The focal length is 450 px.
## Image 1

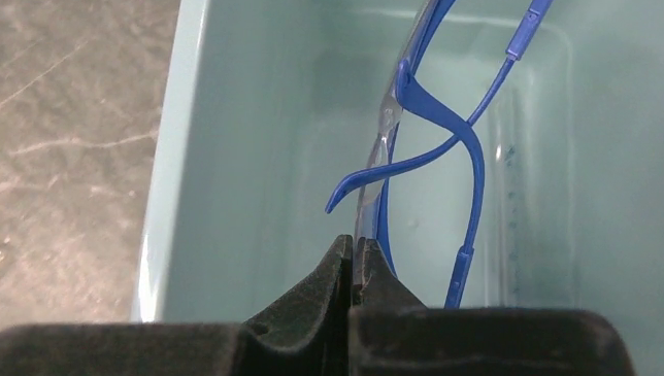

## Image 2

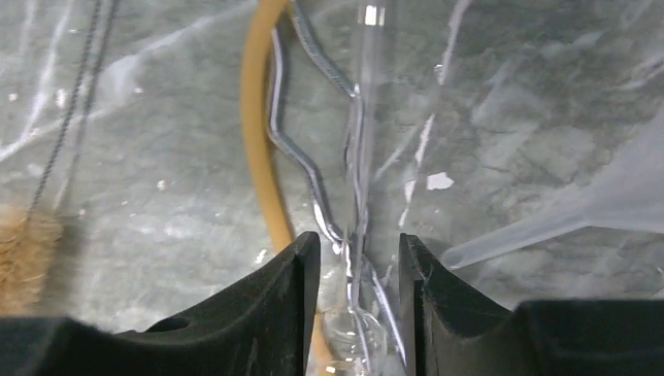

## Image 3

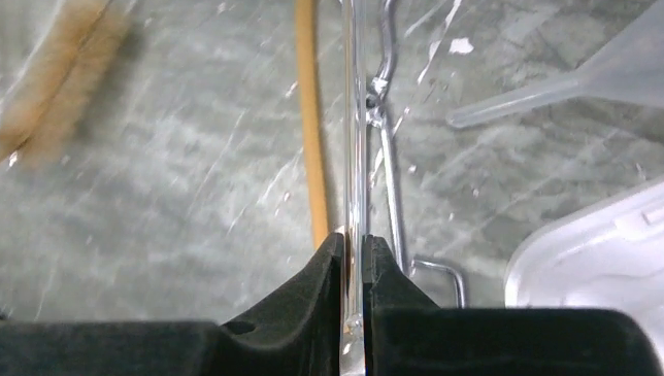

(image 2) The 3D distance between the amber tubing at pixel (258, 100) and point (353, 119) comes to 3cm.
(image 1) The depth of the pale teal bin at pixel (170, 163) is 16cm.
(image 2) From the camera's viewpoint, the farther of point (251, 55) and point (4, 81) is point (4, 81).
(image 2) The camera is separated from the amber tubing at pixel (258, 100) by 16cm.
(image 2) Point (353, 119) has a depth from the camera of 16cm.
